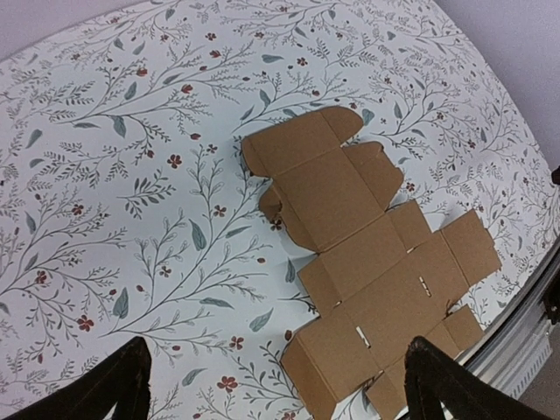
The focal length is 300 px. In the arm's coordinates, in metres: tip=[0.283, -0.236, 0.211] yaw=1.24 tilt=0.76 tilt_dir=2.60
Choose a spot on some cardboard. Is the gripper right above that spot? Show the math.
Cardboard: pixel (383, 280)
Spot straight below the gripper: (238, 318)
Offset right in the image ≈ 0.167 m
Offset up in the image ≈ 0.038 m
Image right, in the arm's axes = (cos(yaw), sin(yaw)) = (cos(1.24), sin(1.24)) = (0.325, 0.946)
Image up, in the arm's axes = (-sin(yaw), cos(yaw)) = (-0.946, 0.325)
Move = offset right × image right + offset up × image up = 0.167 × (0.325, 0.946) + 0.038 × (-0.946, 0.325) = (0.018, 0.170) m
Goal = tip + move = (0.283, -0.236) + (0.018, 0.170) = (0.301, -0.066) m
Length of the move = √(0.018² + 0.170²) = 0.171 m
Lined up (within 0.02 m)? 0.171 ≥ 0.02, so no
